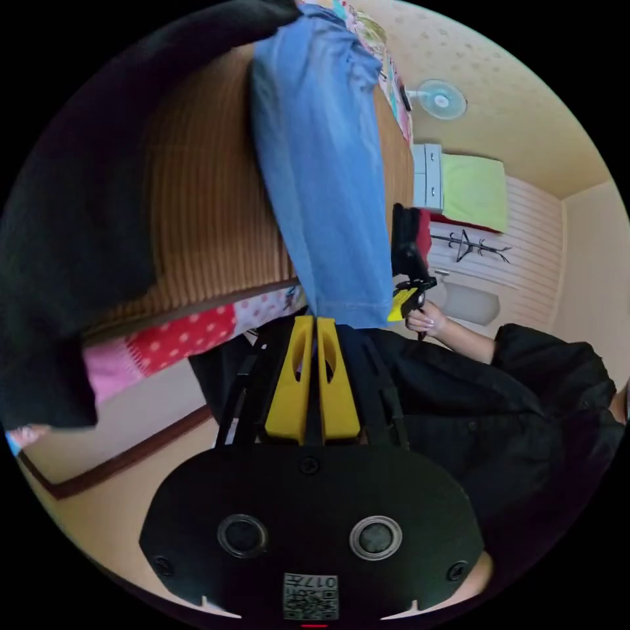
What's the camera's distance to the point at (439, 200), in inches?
59.2 in
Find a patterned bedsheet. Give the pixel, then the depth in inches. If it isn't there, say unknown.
(190, 331), 6.9 in
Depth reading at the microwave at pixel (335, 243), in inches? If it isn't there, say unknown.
unknown
